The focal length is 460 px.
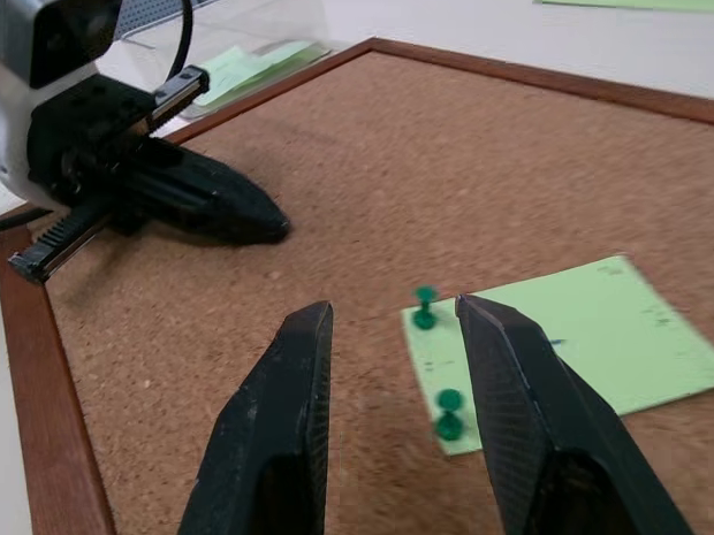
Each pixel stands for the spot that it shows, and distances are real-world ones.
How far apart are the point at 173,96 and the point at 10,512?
0.554 feet

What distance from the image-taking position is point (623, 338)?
128 mm

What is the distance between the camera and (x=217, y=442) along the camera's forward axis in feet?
0.204

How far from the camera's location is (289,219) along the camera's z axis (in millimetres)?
201

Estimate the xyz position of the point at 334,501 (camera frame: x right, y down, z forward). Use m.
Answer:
(-0.005, 0.057, 0.111)

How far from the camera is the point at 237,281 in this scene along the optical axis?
0.177 m

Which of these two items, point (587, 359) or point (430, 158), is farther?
point (430, 158)

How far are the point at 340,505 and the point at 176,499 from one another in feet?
0.145

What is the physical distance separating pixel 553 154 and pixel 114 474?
0.659ft

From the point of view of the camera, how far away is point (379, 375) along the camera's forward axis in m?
0.134

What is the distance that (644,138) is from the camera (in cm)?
19.4

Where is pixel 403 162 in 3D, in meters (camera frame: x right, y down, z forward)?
(0.022, -0.050, 0.217)

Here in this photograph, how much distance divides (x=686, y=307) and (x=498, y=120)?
0.435ft

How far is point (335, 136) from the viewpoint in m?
0.250

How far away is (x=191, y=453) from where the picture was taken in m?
0.127

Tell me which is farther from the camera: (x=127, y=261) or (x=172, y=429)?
(x=127, y=261)

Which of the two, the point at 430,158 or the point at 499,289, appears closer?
the point at 499,289

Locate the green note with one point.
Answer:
(566, 348)
